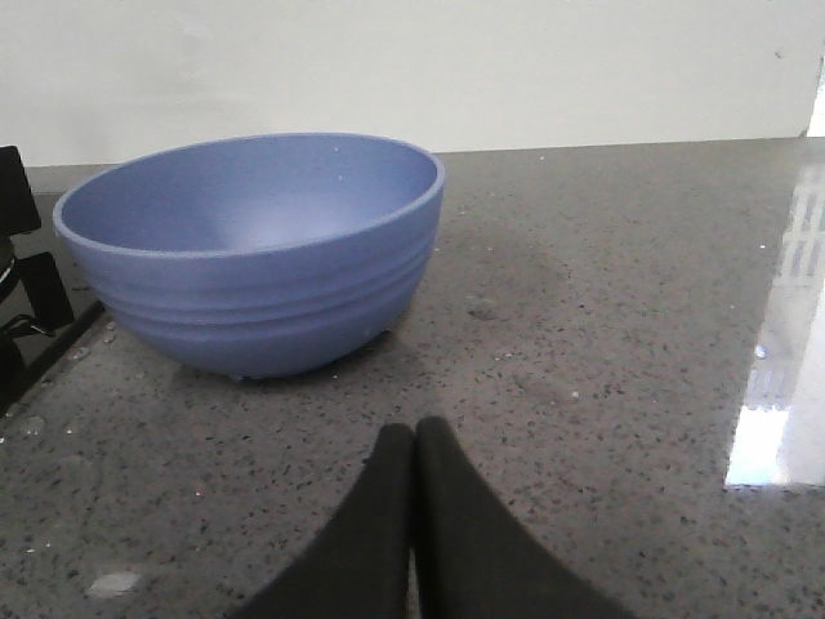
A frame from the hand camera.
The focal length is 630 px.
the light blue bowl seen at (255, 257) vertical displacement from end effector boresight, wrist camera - 1.6cm up
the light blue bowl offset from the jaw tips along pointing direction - 8.2cm
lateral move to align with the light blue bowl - 4.8cm to the left
